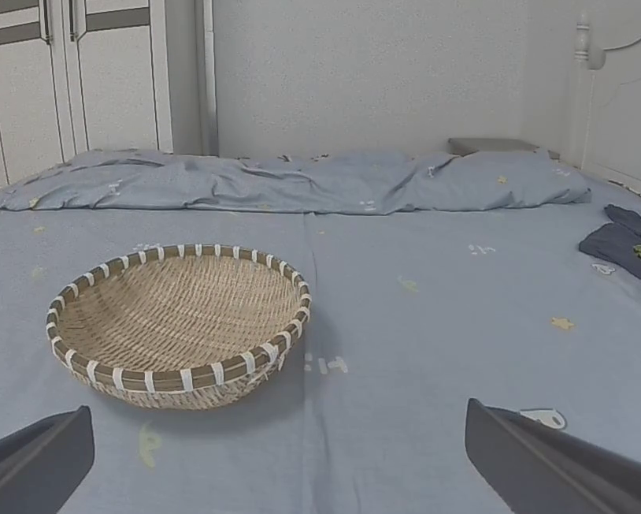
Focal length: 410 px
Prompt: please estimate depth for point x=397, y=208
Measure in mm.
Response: 915

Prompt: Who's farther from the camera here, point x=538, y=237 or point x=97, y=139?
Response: point x=97, y=139

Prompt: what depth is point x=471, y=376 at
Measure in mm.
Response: 433

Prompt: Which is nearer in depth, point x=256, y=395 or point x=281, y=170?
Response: point x=256, y=395

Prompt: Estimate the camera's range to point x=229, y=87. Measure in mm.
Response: 1765

